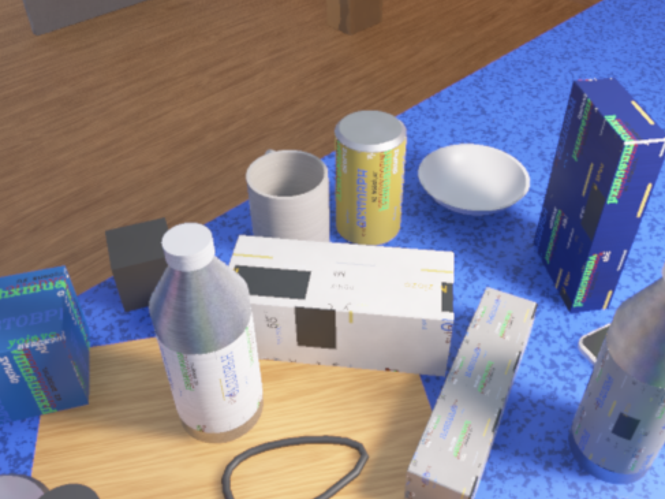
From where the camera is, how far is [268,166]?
65.4cm

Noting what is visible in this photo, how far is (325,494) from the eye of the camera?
0.482 metres

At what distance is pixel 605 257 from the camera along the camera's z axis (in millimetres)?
562

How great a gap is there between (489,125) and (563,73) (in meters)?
0.184

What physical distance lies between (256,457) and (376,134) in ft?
0.952

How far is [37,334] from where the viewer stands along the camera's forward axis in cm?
49.6

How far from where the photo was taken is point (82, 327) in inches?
22.61

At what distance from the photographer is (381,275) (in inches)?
21.53

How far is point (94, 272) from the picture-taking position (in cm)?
194.9

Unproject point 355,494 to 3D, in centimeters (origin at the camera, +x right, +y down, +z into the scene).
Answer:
(1.7, 17.3, 48.8)

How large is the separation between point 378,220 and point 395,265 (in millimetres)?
104

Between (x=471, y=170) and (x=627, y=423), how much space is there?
1.235 ft

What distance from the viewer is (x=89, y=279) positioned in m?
1.929

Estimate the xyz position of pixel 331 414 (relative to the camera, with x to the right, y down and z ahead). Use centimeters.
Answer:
(-0.1, 12.9, 53.6)

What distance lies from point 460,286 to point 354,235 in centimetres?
11.5

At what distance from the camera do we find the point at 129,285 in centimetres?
59.8

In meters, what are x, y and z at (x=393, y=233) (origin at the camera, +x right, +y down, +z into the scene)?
(0.062, -0.017, 0.674)
